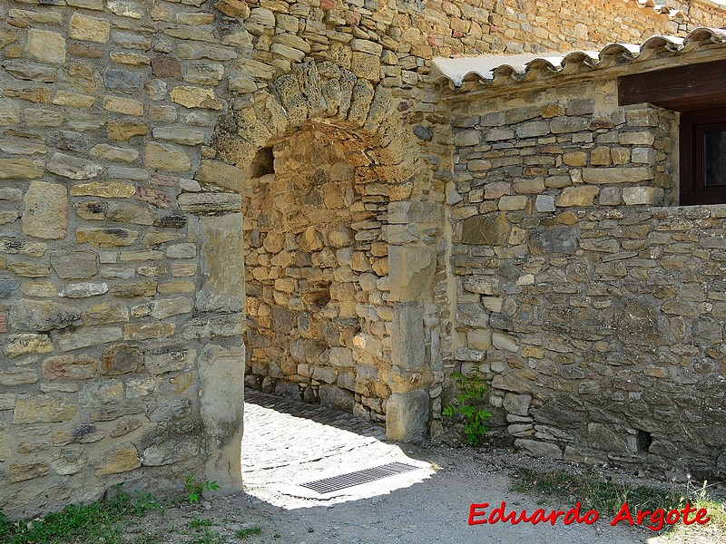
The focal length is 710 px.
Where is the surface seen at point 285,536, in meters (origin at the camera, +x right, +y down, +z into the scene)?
(-0.44, 1.49, 4.01)

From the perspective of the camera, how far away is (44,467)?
385cm

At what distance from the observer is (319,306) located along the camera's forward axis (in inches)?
260

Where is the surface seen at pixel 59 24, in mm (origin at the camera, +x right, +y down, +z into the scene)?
(-1662, -1359, 3887)

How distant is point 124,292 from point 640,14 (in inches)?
281

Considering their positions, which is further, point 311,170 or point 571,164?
point 311,170

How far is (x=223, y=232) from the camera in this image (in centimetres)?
451

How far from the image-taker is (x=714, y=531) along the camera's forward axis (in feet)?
13.2

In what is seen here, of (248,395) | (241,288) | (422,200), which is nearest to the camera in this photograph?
(241,288)

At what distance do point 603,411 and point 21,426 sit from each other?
3797 mm

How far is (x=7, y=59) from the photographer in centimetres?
373

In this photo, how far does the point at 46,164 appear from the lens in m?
3.86

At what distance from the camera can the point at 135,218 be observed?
164 inches

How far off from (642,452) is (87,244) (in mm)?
3922

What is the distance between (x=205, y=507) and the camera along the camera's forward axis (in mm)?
4316

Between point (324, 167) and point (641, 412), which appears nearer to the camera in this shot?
point (641, 412)

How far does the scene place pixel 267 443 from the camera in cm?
583

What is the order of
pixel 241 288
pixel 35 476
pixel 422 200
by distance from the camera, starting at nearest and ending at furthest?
1. pixel 35 476
2. pixel 241 288
3. pixel 422 200

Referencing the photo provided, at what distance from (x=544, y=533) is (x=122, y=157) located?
326 cm

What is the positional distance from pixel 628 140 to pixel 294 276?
3.27m

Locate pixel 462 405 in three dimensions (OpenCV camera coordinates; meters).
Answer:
(0.82, 1.10, 5.85)

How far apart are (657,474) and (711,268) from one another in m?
1.45

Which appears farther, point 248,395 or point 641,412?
point 248,395
